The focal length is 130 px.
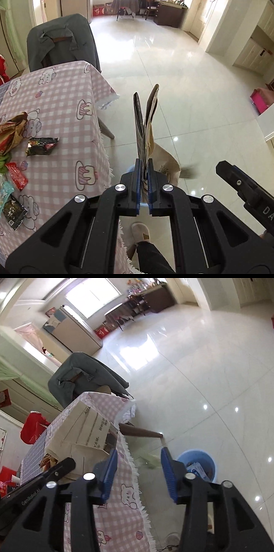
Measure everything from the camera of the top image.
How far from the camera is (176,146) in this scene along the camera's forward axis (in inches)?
40.90

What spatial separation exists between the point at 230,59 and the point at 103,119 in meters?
2.972

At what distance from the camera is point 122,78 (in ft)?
4.306

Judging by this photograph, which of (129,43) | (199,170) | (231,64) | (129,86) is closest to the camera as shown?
(199,170)

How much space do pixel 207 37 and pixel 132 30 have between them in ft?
5.186

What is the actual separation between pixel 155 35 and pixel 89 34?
6.605 ft

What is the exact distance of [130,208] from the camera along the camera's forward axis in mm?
69

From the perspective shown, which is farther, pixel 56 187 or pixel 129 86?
pixel 129 86

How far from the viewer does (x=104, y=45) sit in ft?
5.410

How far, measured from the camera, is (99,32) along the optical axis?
1895 mm

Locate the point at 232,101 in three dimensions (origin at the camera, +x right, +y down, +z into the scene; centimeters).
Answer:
(131.4, -47.3, 138.9)

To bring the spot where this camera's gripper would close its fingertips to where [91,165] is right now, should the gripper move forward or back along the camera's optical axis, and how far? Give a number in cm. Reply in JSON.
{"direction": "forward", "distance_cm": 9.1}

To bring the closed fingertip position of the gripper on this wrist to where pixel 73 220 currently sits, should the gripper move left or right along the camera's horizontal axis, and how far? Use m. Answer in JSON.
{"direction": "left", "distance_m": 0.040}

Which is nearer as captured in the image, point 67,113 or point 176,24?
point 67,113

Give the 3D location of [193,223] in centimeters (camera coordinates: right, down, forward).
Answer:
(2.7, 4.3, 4.9)

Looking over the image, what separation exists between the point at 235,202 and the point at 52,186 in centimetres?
137.0

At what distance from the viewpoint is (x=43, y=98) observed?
0.270m

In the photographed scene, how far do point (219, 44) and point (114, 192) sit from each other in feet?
10.310

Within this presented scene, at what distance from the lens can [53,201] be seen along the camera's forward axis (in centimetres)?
18.3

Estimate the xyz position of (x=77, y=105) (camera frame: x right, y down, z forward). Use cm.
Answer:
(-13.9, -7.1, 27.1)

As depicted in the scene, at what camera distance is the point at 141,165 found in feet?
0.356

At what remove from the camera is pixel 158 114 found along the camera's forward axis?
45.55 inches

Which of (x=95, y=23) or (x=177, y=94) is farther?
(x=95, y=23)

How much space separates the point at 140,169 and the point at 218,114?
58.33 inches

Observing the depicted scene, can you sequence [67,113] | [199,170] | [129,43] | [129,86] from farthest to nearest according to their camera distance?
[129,43] > [129,86] > [199,170] > [67,113]

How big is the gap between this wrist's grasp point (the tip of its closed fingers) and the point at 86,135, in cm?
15.8

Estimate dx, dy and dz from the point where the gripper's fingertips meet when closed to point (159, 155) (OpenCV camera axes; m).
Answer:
(0.021, -0.005, 0.025)
